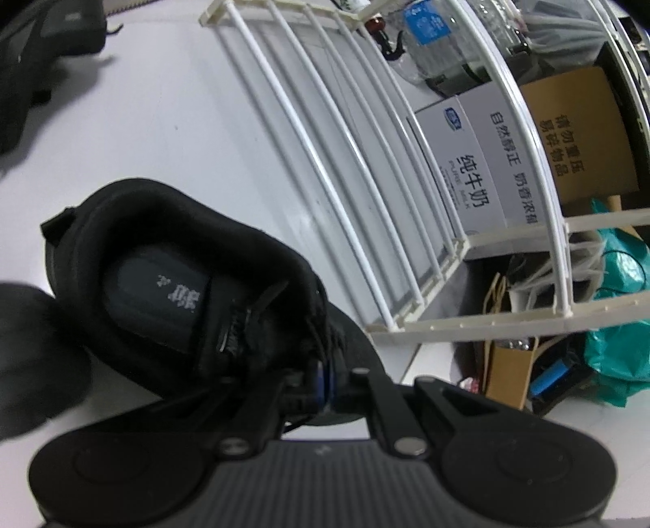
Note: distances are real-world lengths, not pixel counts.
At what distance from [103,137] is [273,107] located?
0.179 meters

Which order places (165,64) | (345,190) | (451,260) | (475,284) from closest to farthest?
(165,64) < (345,190) < (451,260) < (475,284)

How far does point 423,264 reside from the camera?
431 mm

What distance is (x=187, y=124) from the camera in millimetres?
215

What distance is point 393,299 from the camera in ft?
1.237

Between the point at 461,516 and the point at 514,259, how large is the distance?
0.518 m

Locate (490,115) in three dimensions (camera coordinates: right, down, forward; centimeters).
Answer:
(25.7, -26.5, 35.7)

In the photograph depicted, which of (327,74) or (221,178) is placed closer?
(221,178)

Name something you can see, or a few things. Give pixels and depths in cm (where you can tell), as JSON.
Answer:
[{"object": "cardboard box", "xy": [585, 134]}, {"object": "milk carton box", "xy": [475, 163], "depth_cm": 41.9}, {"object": "black sneaker", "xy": [175, 276]}, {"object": "white slatted rack", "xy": [345, 163]}]

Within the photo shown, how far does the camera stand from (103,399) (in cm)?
15.8

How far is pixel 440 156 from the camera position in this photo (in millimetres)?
451

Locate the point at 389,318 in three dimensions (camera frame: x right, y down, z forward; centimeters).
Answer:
(6.6, 3.2, 29.8)

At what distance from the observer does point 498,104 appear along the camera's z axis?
337 mm

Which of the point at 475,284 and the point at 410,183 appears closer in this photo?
the point at 410,183

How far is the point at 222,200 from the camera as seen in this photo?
0.236 metres

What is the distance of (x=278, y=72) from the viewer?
0.930ft

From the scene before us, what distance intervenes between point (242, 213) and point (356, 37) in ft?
1.357

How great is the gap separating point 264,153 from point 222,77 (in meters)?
0.099
